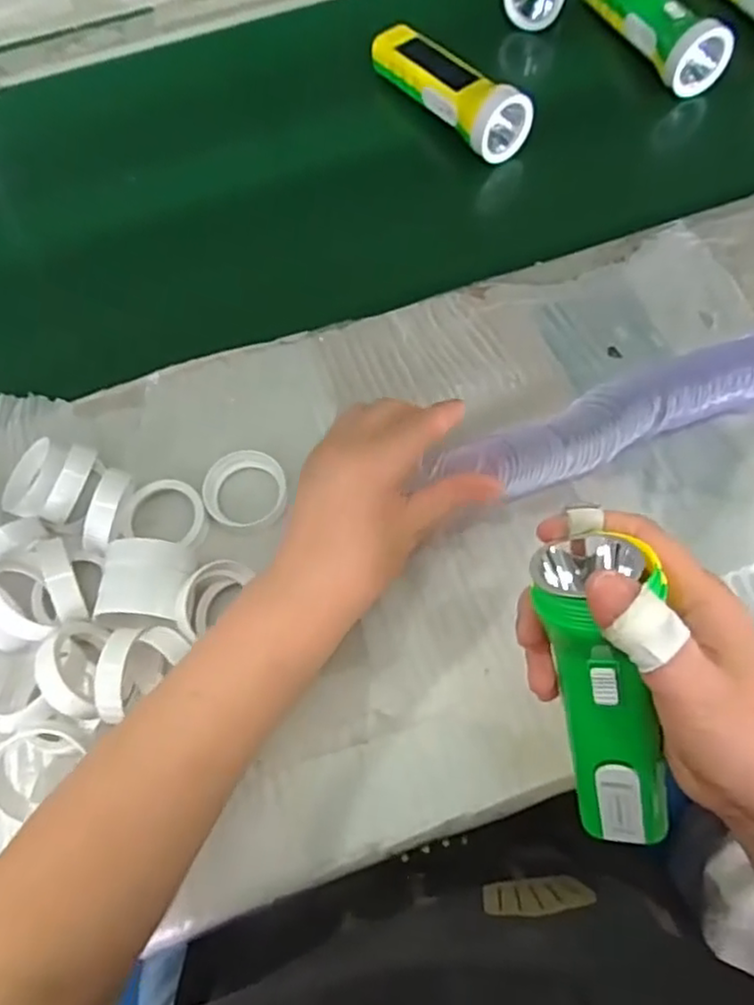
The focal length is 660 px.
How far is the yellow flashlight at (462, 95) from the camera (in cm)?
56.8
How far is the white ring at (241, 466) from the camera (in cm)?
43.3
